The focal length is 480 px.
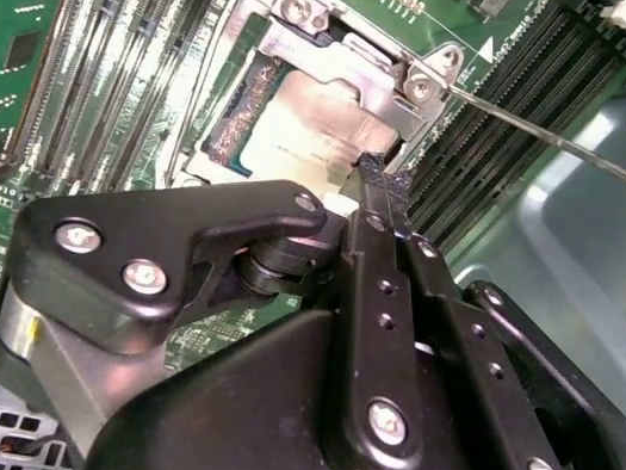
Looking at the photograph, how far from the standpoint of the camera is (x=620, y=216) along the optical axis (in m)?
0.152

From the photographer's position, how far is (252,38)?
0.459ft

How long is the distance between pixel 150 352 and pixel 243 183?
47mm

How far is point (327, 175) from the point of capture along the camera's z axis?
164 millimetres

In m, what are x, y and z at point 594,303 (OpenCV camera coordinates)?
(0.090, 0.022, 0.148)

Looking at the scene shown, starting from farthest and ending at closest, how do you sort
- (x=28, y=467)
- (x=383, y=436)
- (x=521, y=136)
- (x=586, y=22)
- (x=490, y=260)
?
1. (x=28, y=467)
2. (x=490, y=260)
3. (x=521, y=136)
4. (x=586, y=22)
5. (x=383, y=436)

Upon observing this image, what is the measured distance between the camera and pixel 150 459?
0.053 metres

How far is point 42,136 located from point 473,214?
15.6 cm

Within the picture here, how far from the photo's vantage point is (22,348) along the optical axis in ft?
0.247

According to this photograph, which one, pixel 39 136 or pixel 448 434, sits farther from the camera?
pixel 39 136

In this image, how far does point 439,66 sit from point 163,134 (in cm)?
9.2

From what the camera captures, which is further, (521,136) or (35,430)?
(35,430)

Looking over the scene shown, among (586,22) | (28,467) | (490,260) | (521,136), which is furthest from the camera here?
(28,467)

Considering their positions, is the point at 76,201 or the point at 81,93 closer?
the point at 76,201

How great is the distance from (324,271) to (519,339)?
47mm

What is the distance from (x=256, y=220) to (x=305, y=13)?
7.0 centimetres

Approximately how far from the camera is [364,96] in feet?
0.479

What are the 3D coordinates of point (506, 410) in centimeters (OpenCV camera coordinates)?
(3.0, 2.8, 7.4)

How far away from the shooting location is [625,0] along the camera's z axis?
12.8 cm

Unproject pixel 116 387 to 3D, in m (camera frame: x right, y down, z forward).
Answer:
(-0.027, 0.021, 0.066)

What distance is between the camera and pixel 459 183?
0.590ft

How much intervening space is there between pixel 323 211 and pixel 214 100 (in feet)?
0.202

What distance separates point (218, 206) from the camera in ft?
0.315
